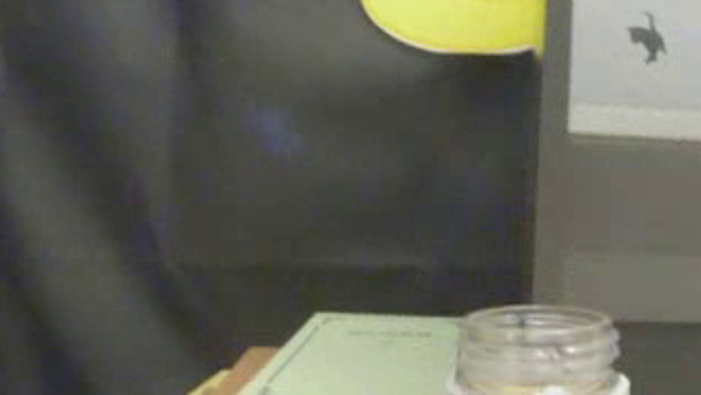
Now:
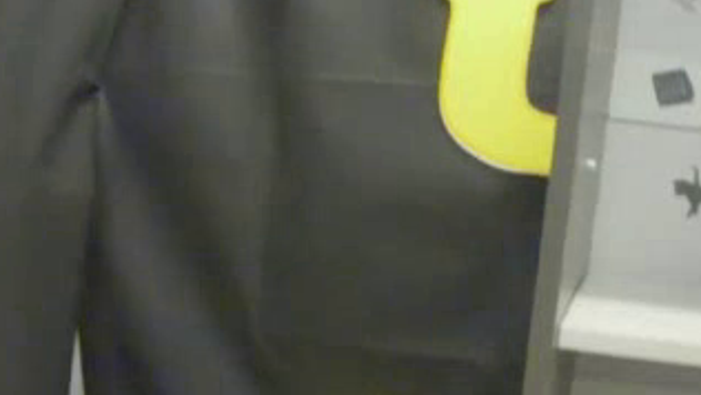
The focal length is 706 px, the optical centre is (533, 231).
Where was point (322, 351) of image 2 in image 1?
[244, 278]
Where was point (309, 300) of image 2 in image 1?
[226, 219]
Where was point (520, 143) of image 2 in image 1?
[449, 22]
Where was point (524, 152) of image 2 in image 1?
[455, 31]
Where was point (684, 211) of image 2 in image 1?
[643, 58]
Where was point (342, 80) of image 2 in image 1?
out of view
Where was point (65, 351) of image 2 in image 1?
out of view
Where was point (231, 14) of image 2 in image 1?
out of view
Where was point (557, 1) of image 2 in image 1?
out of view
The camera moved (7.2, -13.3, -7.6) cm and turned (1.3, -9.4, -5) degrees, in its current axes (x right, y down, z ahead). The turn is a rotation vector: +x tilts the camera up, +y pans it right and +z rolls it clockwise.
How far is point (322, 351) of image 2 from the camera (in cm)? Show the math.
Same point in image 1: (244, 278)
Lens distortion: too large to triangulate
Estimated depth: about 94.6 cm
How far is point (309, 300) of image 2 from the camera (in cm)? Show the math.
Same point in image 1: (226, 219)
Lens distortion: too large to triangulate
Estimated depth: about 93.9 cm
